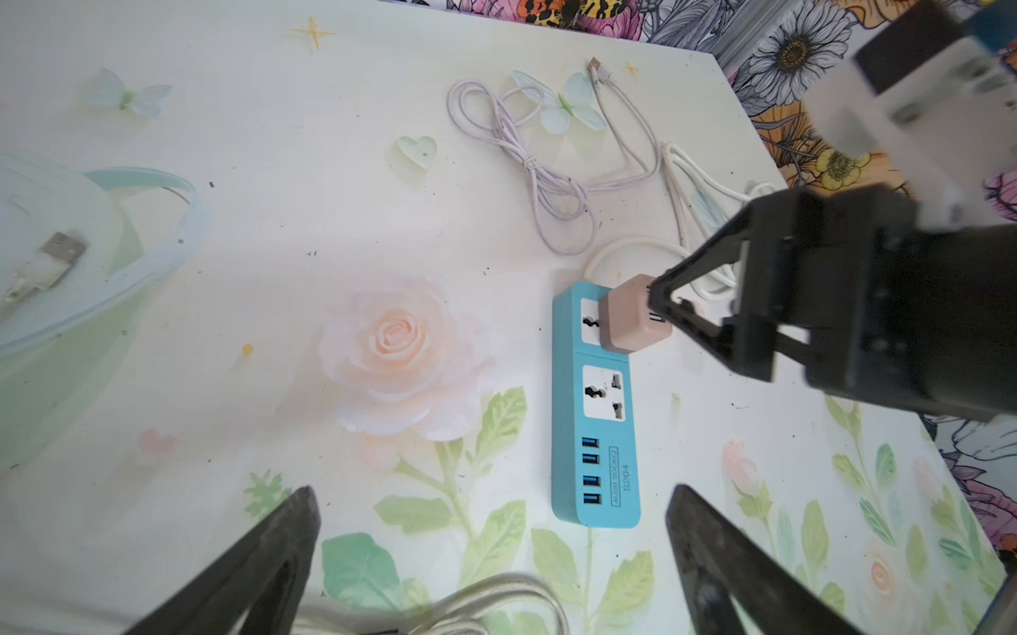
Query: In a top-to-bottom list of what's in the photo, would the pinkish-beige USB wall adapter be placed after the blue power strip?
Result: no
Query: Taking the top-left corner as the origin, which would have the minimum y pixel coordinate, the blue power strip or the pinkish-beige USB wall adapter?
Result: the pinkish-beige USB wall adapter
